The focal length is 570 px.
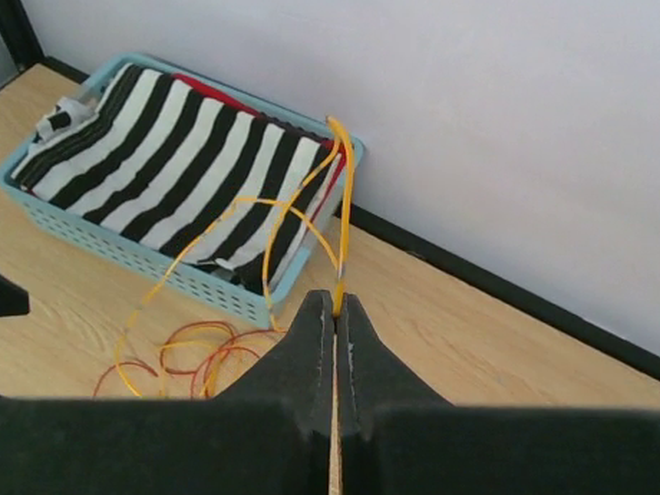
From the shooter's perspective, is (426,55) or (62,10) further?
(62,10)

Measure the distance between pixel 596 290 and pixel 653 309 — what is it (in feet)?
0.179

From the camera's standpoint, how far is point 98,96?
595 millimetres

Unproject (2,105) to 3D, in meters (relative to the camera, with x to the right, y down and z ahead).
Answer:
(-0.389, -0.169, 0.675)

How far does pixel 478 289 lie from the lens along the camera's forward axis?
588 millimetres

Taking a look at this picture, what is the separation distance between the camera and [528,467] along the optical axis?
32mm

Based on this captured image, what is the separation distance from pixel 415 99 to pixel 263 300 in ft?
0.718

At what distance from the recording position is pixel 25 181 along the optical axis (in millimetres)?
520

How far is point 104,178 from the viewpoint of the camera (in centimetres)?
55.0

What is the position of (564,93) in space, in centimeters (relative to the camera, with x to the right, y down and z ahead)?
(17.6, -11.5, 41.3)

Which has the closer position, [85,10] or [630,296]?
[630,296]

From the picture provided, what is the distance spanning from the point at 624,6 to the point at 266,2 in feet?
0.959

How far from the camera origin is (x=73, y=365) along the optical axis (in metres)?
0.520

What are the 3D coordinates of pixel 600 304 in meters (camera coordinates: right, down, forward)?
(0.279, 0.059, 0.571)

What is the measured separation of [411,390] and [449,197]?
1.648 feet

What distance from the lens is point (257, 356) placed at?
21.04 inches

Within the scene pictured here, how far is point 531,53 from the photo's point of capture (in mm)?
402

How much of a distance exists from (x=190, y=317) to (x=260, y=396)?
49.1cm

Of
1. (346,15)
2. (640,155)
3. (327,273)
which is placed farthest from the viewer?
(327,273)

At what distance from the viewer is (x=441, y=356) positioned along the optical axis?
0.546 meters

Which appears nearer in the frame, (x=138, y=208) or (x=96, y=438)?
(x=96, y=438)

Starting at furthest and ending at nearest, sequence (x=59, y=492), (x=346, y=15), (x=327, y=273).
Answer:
1. (x=327, y=273)
2. (x=346, y=15)
3. (x=59, y=492)

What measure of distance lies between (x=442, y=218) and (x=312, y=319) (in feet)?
1.637
